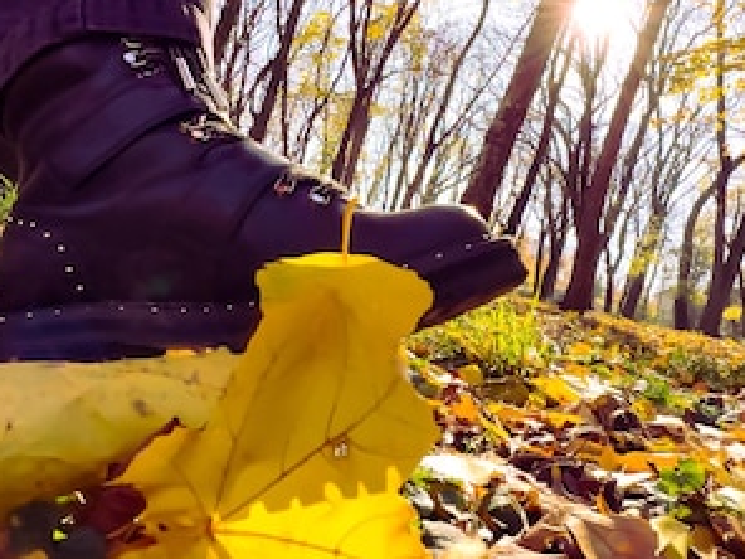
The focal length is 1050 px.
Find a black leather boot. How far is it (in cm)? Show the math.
Pixel: (179, 212)
Edges: (18, 192), (522, 263)
Apparent span = √((522 - 18)² + (263 - 192)²) = 509 px
Actual span ≈ 27.1 cm
Distance from the camera = focal length · actual span / apparent span = 1050 · 27.1 / 509 = 55.9 cm
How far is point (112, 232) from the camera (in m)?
0.557
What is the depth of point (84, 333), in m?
0.539
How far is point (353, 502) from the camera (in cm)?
29.7
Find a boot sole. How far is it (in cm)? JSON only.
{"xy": [222, 321], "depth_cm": 55.8}
